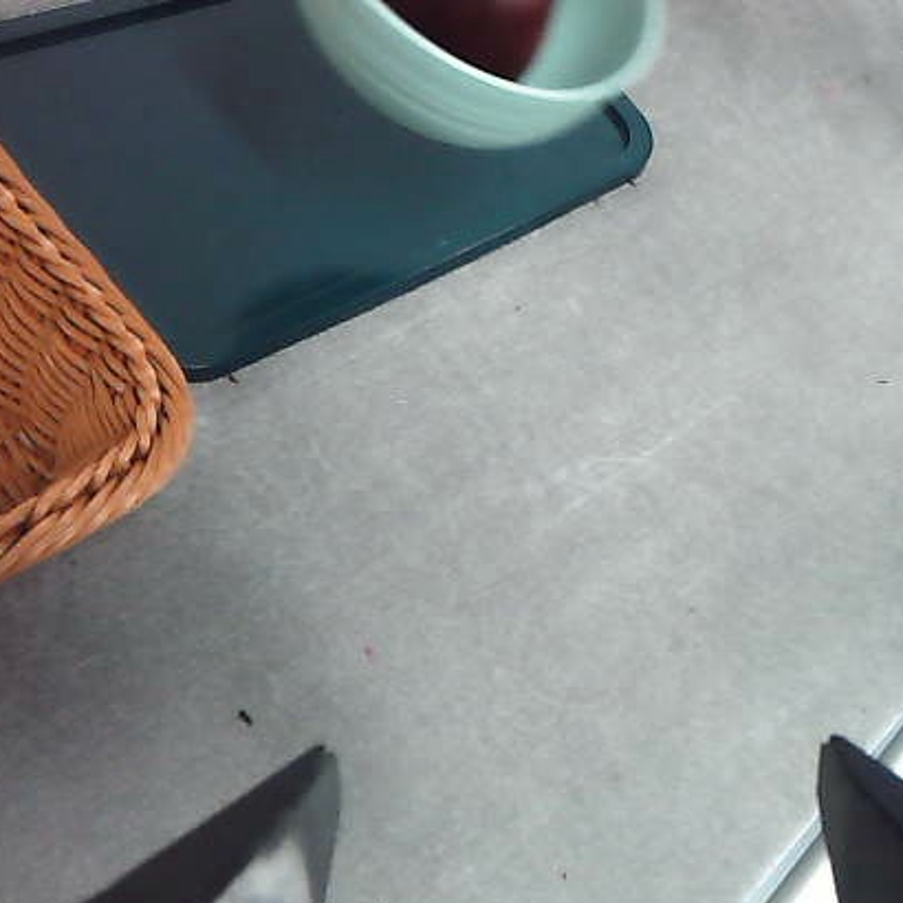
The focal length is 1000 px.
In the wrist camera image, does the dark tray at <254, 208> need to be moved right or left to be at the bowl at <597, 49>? right
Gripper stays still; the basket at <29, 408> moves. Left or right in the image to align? right
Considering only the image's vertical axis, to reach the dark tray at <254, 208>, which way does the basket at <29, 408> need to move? up
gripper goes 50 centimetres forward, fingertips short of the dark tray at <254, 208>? no
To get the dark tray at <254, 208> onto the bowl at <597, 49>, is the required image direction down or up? up
